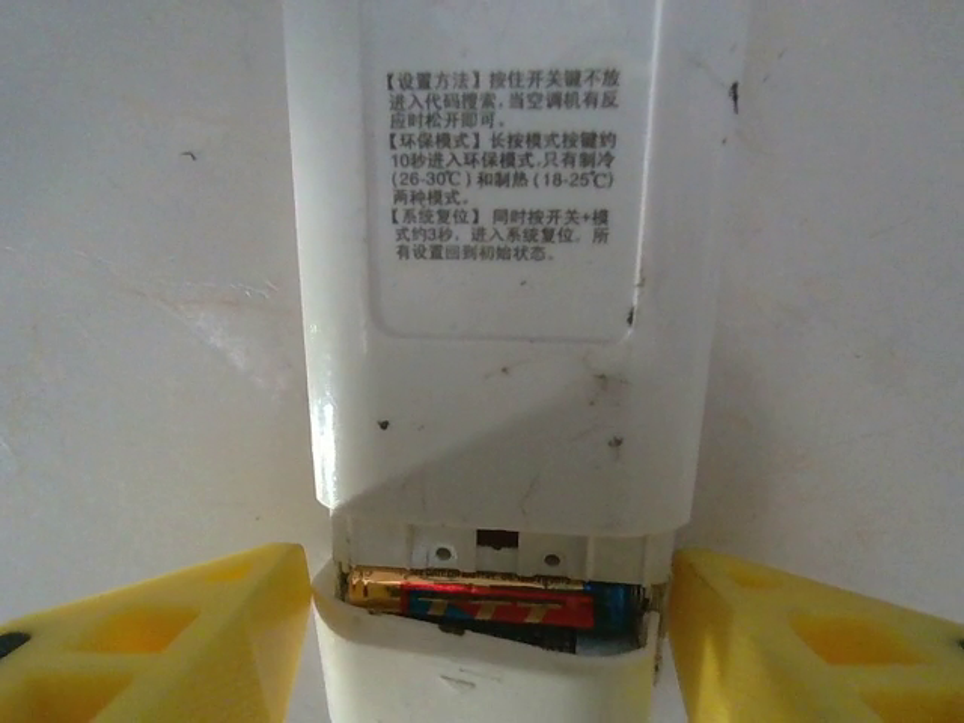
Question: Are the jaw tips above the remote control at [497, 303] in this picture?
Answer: Nope

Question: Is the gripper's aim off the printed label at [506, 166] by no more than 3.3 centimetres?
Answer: Nope

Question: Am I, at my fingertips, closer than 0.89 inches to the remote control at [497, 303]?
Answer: Nope

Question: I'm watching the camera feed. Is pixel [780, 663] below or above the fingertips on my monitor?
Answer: Below

